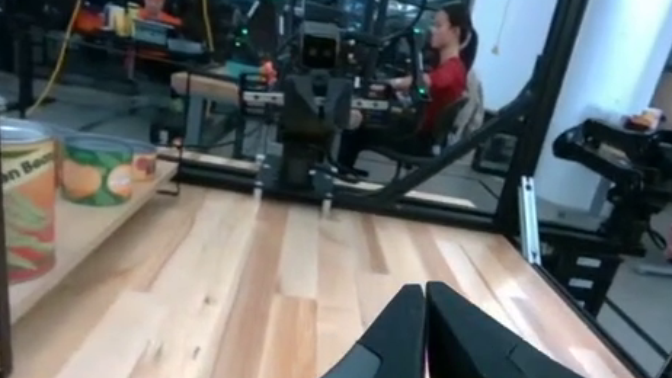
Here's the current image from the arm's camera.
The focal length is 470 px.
Q: What's the distance from my viewpoint to the spot at (601, 368), in metres?
A: 0.435 meters
Q: Can you tell me whether the spot at (162, 317) or the spot at (421, 268) is closer to the camera?
A: The spot at (162, 317)
Q: Which one's further back, the spot at (376, 297) or the spot at (502, 18)?
A: The spot at (502, 18)
Q: Looking at this photo, what's the depth of the spot at (182, 26), in metres?
A: 3.205 meters
Q: what is distance between the spot at (162, 317) and the spot at (508, 16)
Answer in metres.
A: 3.497 meters
